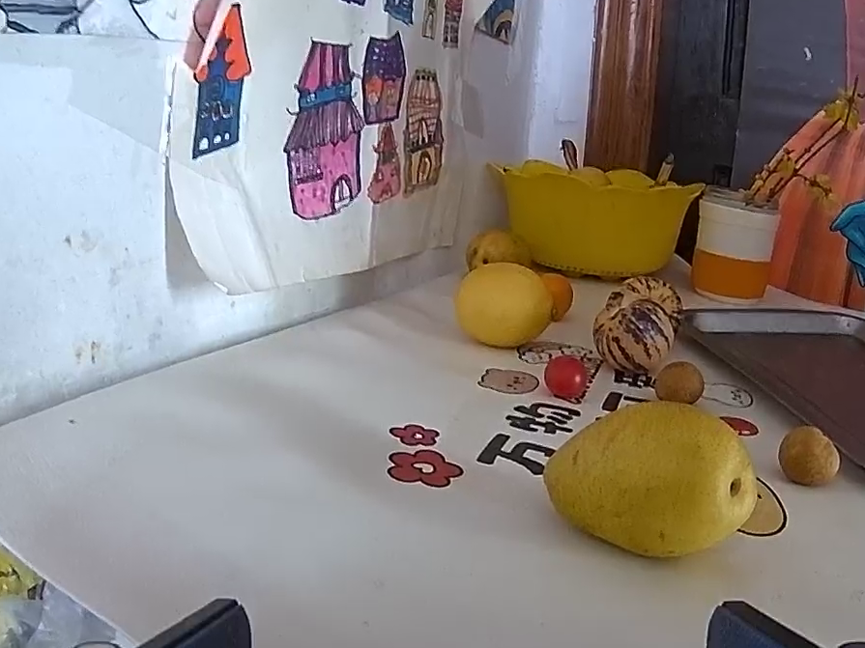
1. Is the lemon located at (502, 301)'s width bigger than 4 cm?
Yes.
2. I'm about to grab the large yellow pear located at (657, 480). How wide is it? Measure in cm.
~6.6 cm.
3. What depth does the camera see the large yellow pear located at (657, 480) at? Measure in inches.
~8.7 in.
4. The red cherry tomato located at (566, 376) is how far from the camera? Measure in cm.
~37.5 cm.
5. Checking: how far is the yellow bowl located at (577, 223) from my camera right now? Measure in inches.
~24.6 in.
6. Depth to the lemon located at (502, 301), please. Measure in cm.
~43.1 cm.
